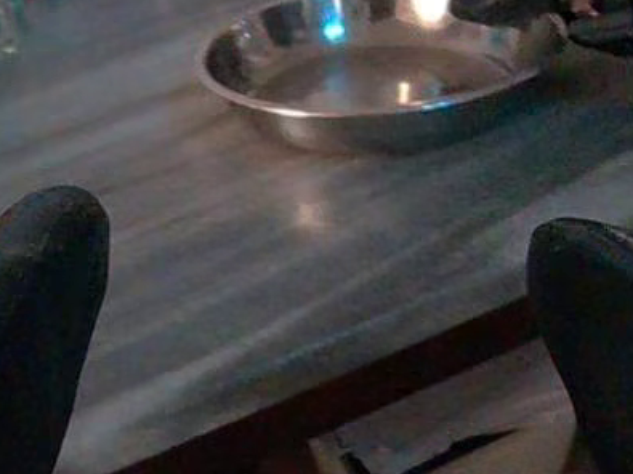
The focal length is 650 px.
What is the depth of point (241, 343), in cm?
17.4
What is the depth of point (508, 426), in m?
0.659
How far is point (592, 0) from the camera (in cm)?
25.3
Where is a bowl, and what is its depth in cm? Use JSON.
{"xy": [372, 68], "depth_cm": 30.4}
